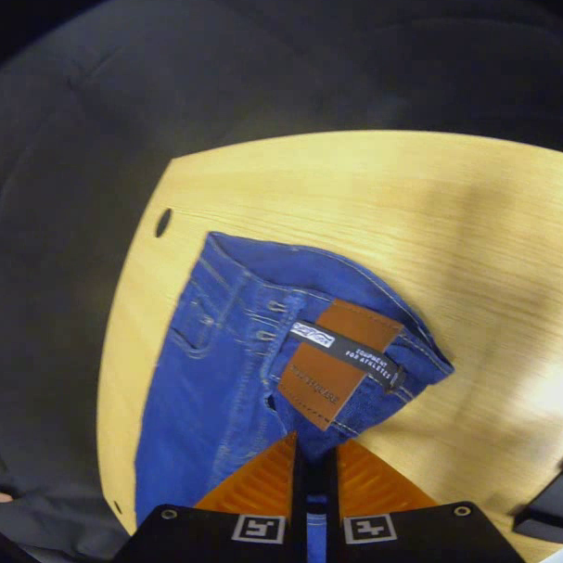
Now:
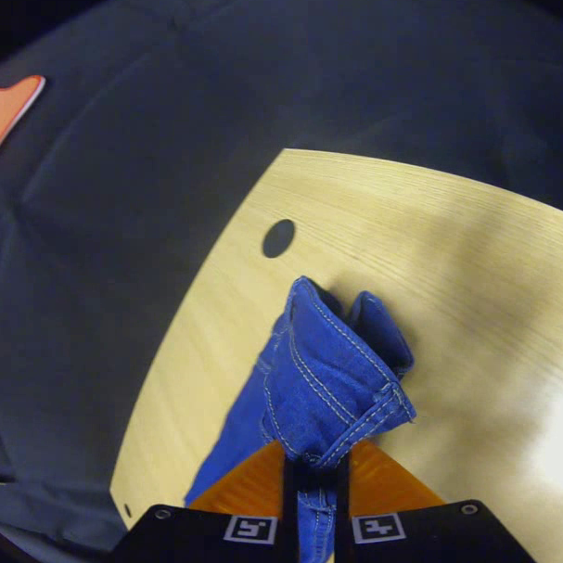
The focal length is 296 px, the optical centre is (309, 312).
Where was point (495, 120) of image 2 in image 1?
[340, 92]
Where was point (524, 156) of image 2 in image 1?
[381, 115]
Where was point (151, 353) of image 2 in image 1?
[102, 342]
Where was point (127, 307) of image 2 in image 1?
[76, 303]
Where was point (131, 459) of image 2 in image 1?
[104, 448]
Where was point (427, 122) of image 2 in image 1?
[282, 112]
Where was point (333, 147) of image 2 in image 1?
[210, 152]
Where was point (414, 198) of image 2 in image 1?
[227, 171]
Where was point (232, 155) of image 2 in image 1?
[130, 176]
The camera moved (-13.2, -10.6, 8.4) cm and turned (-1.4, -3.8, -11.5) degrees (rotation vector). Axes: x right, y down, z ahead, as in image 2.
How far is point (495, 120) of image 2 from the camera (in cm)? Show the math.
Match in image 1: (340, 92)
Lens distortion: too large to triangulate
Depth by eye: about 32.7 cm
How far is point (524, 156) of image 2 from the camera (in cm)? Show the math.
Match in image 1: (381, 115)
Lens distortion: too large to triangulate
Depth by eye: about 37.3 cm
